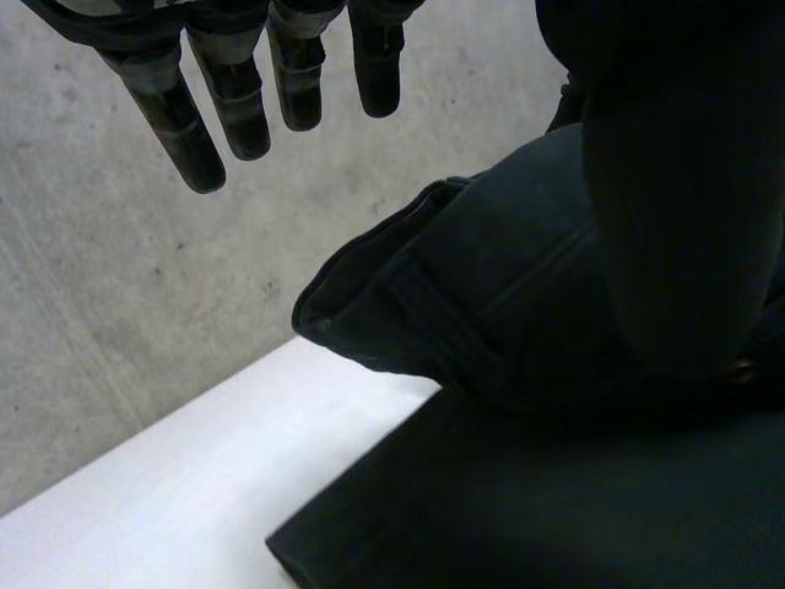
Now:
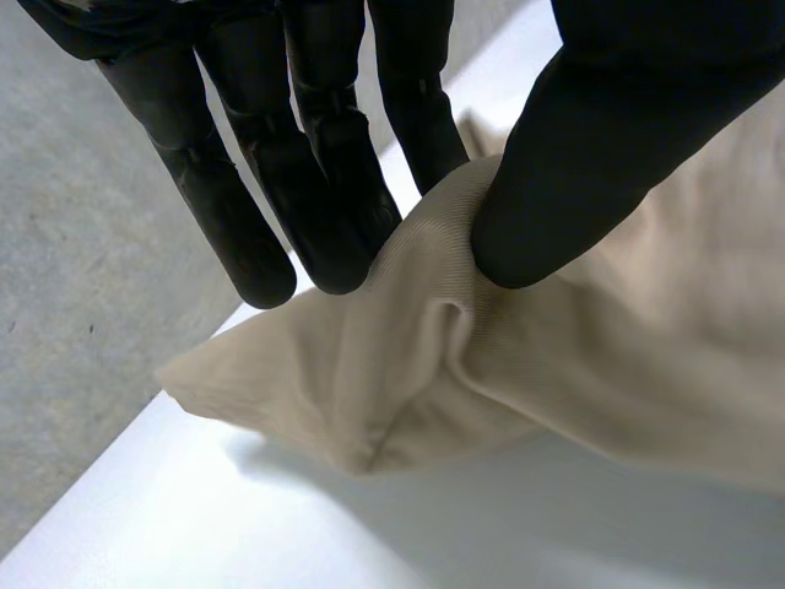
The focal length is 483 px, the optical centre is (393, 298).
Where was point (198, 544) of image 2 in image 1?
out of view
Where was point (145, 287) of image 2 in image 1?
out of view
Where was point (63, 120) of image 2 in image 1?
out of view
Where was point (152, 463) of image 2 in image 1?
out of view
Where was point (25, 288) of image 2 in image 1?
out of view
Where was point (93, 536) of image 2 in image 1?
out of view
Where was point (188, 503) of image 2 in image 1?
out of view
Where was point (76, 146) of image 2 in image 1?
out of view
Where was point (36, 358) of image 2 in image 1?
out of view
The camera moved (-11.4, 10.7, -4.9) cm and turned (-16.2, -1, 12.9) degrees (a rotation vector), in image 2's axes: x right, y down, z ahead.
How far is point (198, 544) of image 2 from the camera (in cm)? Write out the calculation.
Match in image 1: out of view, so can't triangulate
Depth by eye: about 29.9 cm
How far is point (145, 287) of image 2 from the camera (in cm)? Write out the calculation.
Match in image 1: out of view, so can't triangulate
Depth by eye: about 53.1 cm
